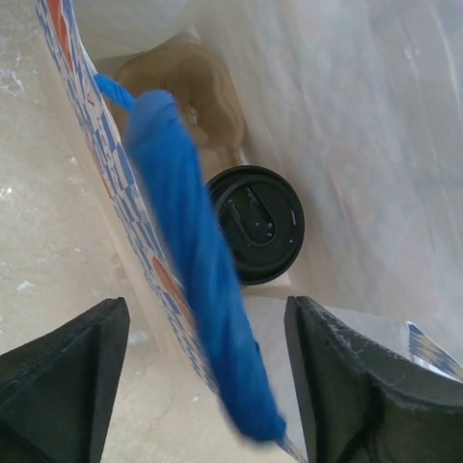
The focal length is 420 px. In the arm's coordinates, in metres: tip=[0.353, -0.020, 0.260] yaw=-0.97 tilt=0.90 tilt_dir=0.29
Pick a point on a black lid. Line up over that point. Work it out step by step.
Black lid: at (256, 203)
Where the gripper would land: (122, 264)
Gap right in the picture ≈ 0.082 m
Gap up in the picture ≈ 0.049 m
Picture right, in the arm's axes = (cos(yaw), sin(yaw)) = (cos(-0.97), sin(-0.97)) = (0.565, -0.825)
Picture up, in the arm's axes = (-sin(yaw), cos(yaw)) = (0.825, 0.565)
Move = gap right × picture right + gap up × picture up = 0.082 × (0.565, -0.825) + 0.049 × (0.825, 0.565) = (0.087, -0.040) m
Goal = tip + move = (0.353, -0.020) + (0.087, -0.040) = (0.440, -0.060) m
Distance to move = √(0.087² + (-0.040)²) = 0.096 m
Already lined up (within 0.02 m)? 0.096 ≥ 0.02, so no
